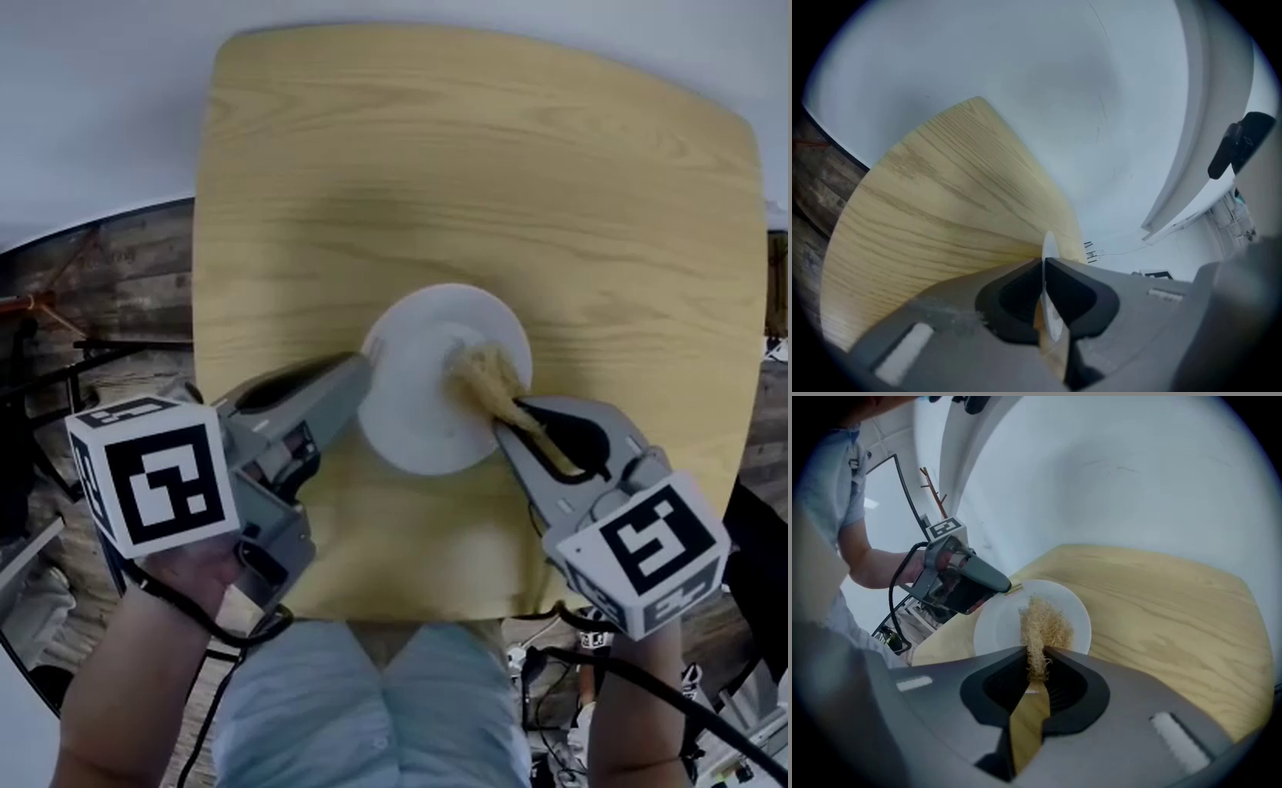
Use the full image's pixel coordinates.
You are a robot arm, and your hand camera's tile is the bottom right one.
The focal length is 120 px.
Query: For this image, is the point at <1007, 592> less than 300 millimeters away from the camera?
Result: Yes.
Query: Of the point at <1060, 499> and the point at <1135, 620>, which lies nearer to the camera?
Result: The point at <1135, 620>.
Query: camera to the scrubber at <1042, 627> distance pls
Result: Approximately 116 millimeters.
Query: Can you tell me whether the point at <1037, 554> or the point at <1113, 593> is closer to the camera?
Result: The point at <1113, 593>.
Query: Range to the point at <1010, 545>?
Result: Approximately 720 millimeters.
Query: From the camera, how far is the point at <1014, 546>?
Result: Approximately 695 millimeters.
